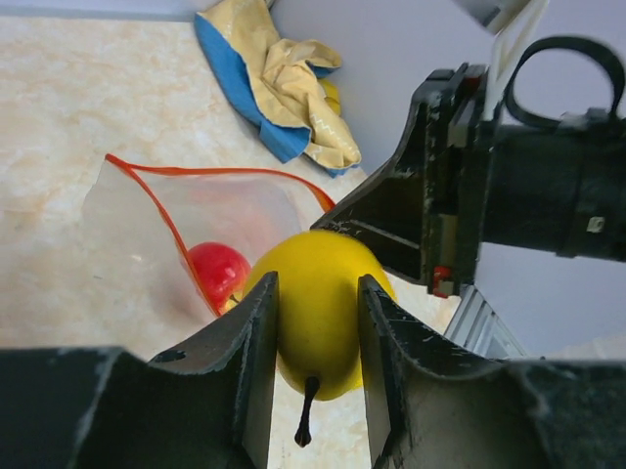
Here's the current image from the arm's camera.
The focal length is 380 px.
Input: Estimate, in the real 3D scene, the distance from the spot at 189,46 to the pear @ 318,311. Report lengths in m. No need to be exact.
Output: Approx. 0.63 metres
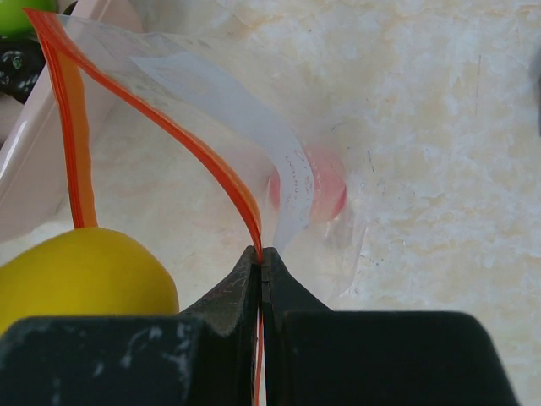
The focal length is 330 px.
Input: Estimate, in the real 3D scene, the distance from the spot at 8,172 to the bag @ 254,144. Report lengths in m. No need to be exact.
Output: Approx. 0.22 metres
